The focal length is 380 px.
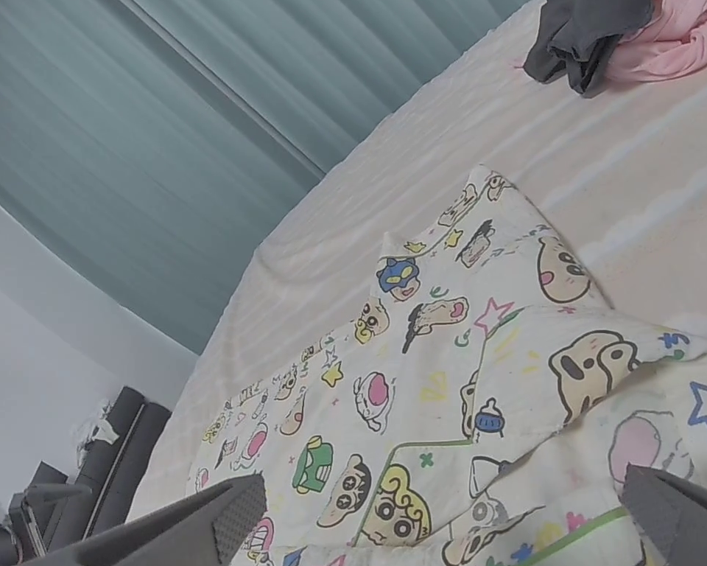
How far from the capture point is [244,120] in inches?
62.44

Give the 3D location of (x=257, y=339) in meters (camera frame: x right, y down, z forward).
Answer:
(-0.174, 0.100, 0.687)

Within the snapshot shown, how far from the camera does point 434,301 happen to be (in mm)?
285

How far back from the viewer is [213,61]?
144.0 centimetres

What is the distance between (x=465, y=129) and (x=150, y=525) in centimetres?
58.0

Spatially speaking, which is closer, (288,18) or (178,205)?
(288,18)

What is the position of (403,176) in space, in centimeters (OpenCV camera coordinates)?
(7.9, -17.4, 61.1)

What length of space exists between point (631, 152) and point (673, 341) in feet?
0.566

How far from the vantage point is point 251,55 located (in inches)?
55.74

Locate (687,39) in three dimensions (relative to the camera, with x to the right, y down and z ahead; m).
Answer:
(0.261, -0.207, 0.202)

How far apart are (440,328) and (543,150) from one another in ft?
0.660

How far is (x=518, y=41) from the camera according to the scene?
0.635 meters

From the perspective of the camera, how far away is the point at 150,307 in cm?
236.0

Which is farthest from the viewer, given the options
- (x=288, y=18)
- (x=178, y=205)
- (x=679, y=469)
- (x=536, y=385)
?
(x=178, y=205)

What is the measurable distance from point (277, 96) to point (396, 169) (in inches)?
42.40

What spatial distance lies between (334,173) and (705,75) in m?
1.162

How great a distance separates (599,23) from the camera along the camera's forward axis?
22.9 centimetres

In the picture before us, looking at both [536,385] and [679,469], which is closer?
[679,469]

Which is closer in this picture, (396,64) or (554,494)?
(554,494)

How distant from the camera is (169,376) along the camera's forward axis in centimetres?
237.8

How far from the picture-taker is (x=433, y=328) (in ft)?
0.860

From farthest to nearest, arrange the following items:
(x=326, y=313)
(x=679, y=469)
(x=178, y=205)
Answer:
(x=178, y=205)
(x=326, y=313)
(x=679, y=469)

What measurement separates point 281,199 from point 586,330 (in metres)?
1.766
